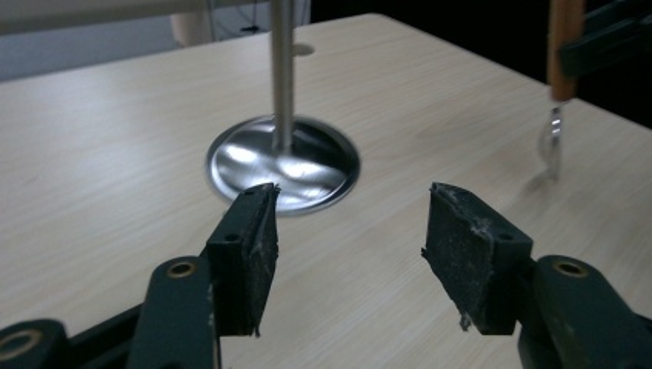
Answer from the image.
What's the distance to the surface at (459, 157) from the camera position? 14.0 inches
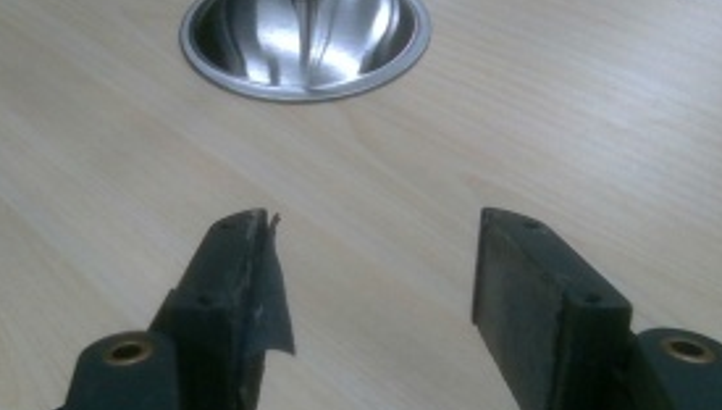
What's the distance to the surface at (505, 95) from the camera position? 12.1 inches
